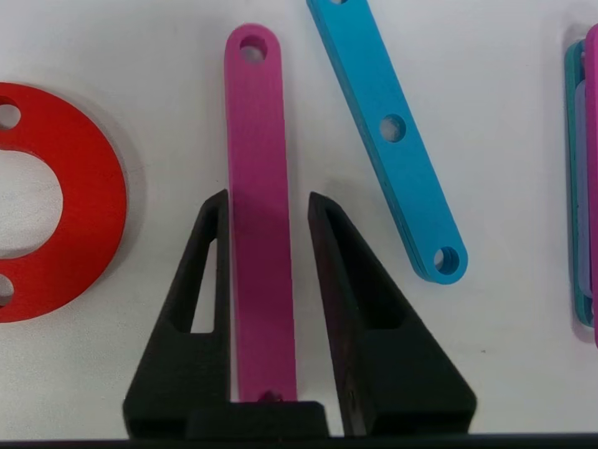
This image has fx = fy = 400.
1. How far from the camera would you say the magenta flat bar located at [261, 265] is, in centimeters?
12.9 cm
